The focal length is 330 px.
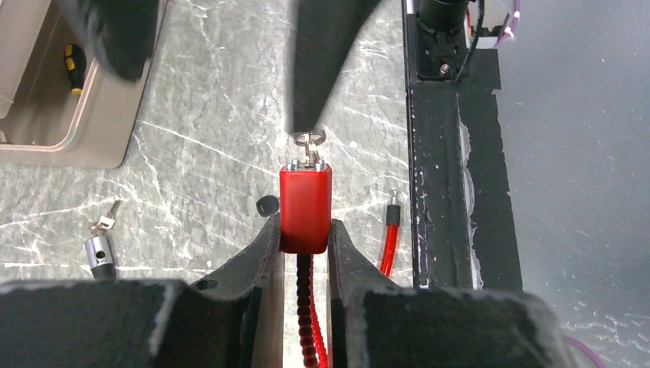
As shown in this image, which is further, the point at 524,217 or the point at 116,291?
the point at 524,217

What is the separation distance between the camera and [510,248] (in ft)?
1.287

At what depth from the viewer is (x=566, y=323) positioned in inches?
14.41

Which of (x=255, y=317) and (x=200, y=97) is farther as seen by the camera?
(x=200, y=97)

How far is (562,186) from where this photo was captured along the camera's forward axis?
1.339ft

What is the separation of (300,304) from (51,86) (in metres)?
0.601

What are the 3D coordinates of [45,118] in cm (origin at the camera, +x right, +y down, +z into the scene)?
(-42.5, -10.3, 49.8)

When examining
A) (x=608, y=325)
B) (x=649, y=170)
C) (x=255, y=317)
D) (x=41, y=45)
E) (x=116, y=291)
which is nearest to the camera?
(x=116, y=291)

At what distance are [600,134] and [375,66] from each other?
30.9 cm

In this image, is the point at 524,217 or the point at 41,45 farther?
the point at 41,45

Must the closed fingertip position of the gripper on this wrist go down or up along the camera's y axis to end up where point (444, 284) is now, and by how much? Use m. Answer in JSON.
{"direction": "down", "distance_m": 0.099}

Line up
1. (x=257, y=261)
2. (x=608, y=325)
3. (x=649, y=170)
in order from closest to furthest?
(x=257, y=261) → (x=608, y=325) → (x=649, y=170)

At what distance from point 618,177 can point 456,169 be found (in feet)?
0.645

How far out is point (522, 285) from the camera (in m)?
0.380

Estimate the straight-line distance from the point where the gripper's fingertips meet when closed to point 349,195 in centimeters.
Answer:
28.5

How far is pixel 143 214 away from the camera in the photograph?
0.448m

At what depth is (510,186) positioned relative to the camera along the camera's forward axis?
16.26 inches

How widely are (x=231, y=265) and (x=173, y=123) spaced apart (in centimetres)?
45.6

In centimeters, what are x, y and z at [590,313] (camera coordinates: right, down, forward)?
(29.9, 14.3, 36.7)

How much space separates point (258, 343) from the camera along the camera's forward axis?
0.063m

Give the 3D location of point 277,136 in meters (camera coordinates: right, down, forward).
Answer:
(-0.065, -0.070, 0.465)

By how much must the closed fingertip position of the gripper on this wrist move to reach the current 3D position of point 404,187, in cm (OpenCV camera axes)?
(11.0, -1.6, 27.9)

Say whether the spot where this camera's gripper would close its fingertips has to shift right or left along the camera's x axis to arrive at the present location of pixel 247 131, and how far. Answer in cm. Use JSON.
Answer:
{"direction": "left", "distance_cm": 10.3}

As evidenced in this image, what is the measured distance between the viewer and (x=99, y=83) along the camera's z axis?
0.399 meters

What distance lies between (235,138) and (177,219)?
0.136 meters

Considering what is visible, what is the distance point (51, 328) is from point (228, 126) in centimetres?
46.9

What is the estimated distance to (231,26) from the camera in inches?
20.73
